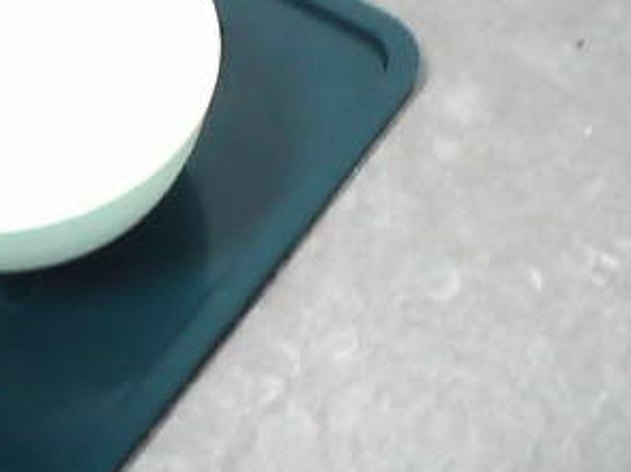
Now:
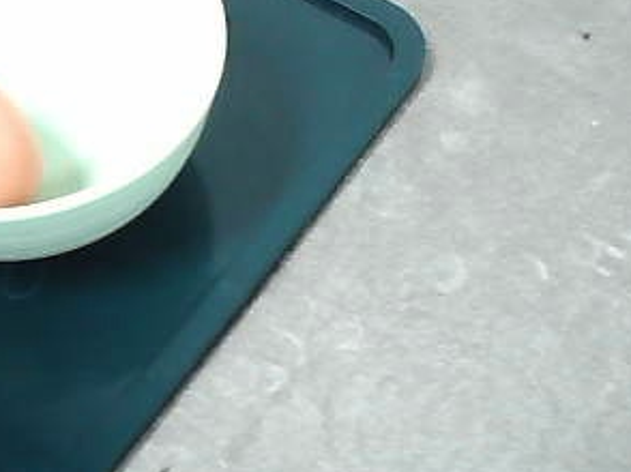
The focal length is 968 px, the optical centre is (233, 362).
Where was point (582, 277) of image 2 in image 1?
[577, 286]
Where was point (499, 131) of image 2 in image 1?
[493, 140]
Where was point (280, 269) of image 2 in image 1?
[275, 278]
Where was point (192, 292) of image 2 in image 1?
[187, 303]
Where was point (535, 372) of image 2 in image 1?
[530, 381]
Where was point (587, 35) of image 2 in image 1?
[580, 43]
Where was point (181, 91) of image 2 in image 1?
[175, 102]
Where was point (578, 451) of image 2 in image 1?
[573, 460]
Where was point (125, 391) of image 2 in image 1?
[121, 402]
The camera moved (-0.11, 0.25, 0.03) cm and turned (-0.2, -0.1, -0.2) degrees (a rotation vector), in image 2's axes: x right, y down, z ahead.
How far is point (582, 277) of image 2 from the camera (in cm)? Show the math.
Match in image 1: (577, 286)
Lens distortion: small
Corrected for the turn = (577, 286) rotated by (0.2, 0.1, 0.2) degrees = (579, 284)
Shift in y = 284 - 277 = 7 px, too small to triangulate
Estimated depth ≈ 32.5 cm
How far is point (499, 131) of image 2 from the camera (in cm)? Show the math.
Match in image 1: (493, 140)
Lens distortion: small
Corrected for the turn = (493, 140) rotated by (0.2, 0.1, 0.2) degrees = (496, 137)
Shift in y = 137 - 131 = 6 px, too small to triangulate
Estimated depth ≈ 35.1 cm
